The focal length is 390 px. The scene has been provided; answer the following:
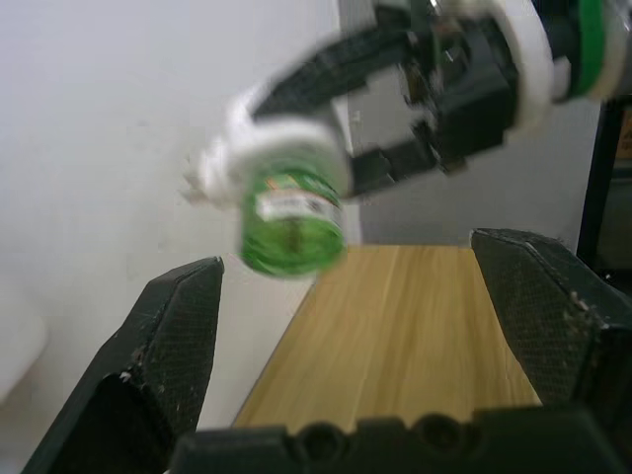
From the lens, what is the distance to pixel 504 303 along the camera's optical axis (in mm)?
88

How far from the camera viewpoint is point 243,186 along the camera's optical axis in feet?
0.49

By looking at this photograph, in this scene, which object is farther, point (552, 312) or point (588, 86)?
point (588, 86)

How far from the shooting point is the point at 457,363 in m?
0.40

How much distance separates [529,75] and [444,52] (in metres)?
0.03

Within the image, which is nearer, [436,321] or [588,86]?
[588,86]

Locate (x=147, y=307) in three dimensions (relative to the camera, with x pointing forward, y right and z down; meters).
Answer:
(0.074, -0.032, 0.014)

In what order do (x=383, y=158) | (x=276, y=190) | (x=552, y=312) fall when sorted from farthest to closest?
1. (x=383, y=158)
2. (x=276, y=190)
3. (x=552, y=312)

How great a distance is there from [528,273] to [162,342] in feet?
0.23

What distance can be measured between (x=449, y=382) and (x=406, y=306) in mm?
133

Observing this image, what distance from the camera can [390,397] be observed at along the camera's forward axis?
14.67 inches

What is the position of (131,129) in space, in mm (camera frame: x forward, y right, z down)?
(266, -129, -74)

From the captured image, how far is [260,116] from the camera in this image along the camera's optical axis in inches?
5.85

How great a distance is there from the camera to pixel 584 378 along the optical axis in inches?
2.50

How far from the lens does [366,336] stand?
0.46 meters

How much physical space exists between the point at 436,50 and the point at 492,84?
25 millimetres

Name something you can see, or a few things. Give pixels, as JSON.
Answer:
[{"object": "bottle", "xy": [291, 222]}]

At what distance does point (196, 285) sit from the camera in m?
0.09
